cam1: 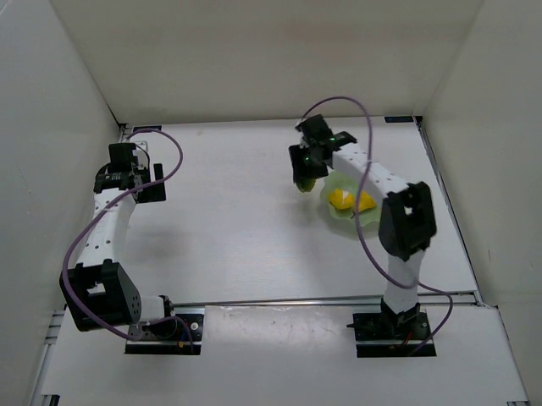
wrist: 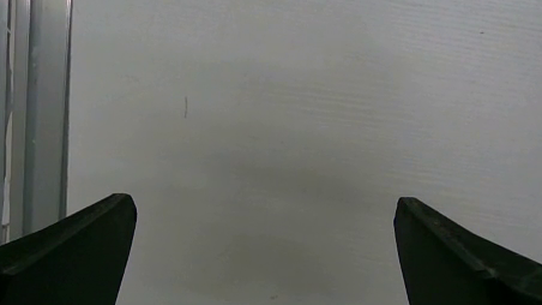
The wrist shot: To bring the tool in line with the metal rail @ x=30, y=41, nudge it left.
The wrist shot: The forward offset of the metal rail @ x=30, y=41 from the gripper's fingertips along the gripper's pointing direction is 167 millimetres.
